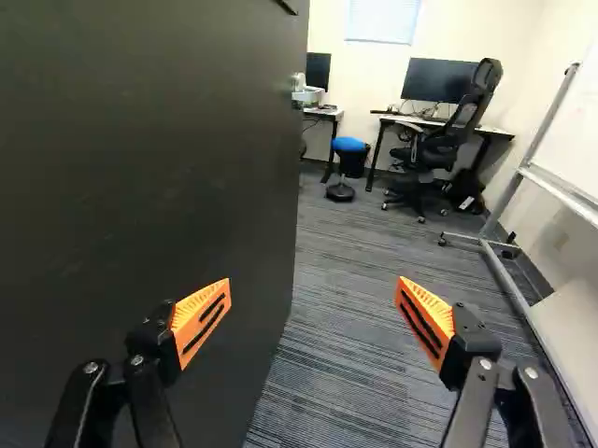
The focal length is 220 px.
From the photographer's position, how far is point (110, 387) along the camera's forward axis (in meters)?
0.10

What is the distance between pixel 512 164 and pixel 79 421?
2873mm

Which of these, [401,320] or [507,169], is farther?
[507,169]

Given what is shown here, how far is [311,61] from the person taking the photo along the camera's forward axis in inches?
94.98

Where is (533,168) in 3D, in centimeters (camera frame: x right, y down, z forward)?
(140.0, -40.5, 134.0)

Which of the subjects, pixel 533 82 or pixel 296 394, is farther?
pixel 533 82

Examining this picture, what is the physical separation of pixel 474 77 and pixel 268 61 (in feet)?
6.34

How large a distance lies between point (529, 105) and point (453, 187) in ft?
3.08

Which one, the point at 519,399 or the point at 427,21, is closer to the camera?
the point at 519,399

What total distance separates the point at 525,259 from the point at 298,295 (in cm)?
172.0

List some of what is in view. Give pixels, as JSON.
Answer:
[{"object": "ajar door", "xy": [159, 149]}]

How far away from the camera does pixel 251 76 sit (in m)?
0.37

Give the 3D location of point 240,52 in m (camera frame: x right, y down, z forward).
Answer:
(-0.096, -0.267, 0.325)

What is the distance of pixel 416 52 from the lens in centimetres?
230.2

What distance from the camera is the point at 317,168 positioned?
3277 millimetres

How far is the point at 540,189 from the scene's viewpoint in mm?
1621

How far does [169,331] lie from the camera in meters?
0.12

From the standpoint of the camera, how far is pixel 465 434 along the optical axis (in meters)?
0.07
